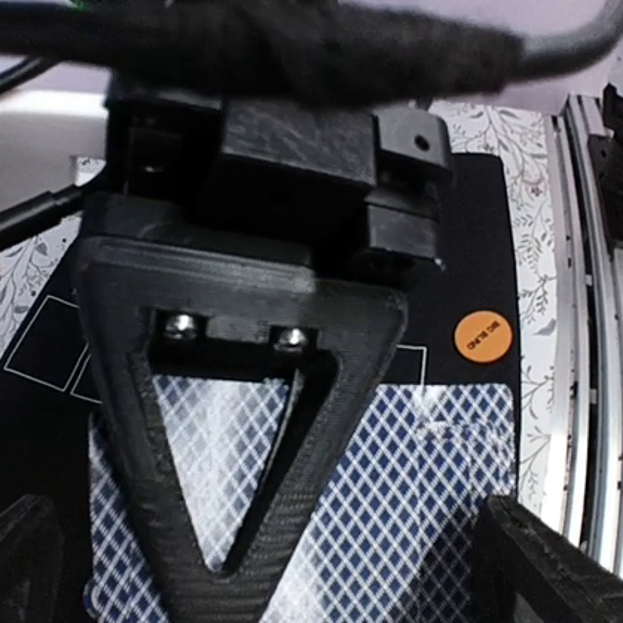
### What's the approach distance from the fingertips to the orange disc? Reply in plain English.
27.3cm or so.

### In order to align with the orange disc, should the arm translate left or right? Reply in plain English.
Right.

